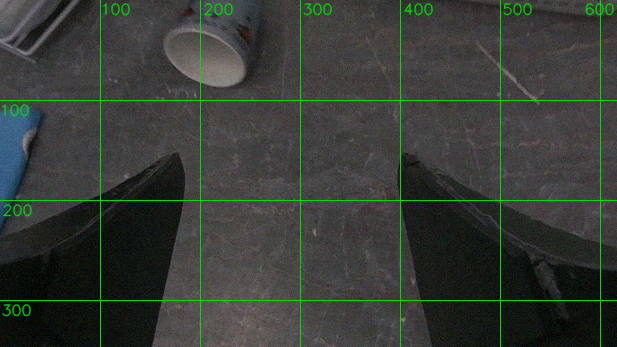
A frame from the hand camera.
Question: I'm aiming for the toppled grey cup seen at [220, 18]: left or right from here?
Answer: left

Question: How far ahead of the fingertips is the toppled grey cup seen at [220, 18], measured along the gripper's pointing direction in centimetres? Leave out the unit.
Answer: 20.2

